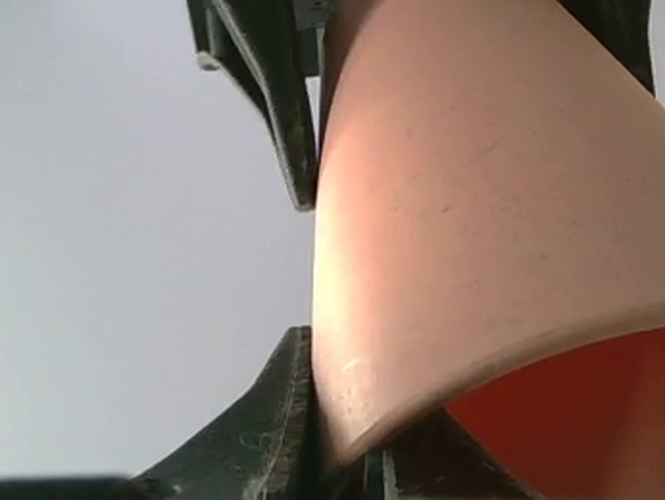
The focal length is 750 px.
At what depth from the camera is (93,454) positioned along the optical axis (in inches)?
30.43

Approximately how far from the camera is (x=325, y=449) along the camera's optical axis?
0.10m

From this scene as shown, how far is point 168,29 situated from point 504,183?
2.817 feet

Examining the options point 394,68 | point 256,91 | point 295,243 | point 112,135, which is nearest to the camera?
point 394,68

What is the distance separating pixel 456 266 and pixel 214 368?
691 mm

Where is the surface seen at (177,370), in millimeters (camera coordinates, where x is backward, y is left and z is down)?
(-773, 154, 120)

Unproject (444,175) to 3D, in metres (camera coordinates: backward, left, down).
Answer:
(-0.110, -0.017, -0.011)

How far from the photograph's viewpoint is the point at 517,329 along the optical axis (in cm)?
8.4

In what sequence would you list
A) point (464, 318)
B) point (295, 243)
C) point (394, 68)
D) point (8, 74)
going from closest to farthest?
point (464, 318) < point (394, 68) < point (295, 243) < point (8, 74)

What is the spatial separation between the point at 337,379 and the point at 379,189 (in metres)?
0.03

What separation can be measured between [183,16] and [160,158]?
0.600 feet

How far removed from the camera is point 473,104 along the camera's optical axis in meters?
0.12

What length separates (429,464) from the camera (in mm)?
82

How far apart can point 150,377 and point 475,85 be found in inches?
27.73

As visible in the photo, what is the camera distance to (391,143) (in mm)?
123

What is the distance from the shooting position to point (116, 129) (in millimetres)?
872

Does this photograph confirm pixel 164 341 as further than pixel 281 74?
Yes

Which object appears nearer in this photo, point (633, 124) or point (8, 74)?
point (633, 124)

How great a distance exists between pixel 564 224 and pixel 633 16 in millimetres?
91

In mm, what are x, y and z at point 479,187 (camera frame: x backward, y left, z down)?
(-105, -21, -9)

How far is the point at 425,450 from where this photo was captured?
0.09 meters

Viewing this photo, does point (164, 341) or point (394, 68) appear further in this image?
point (164, 341)

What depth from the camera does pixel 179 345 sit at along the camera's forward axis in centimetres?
78.0
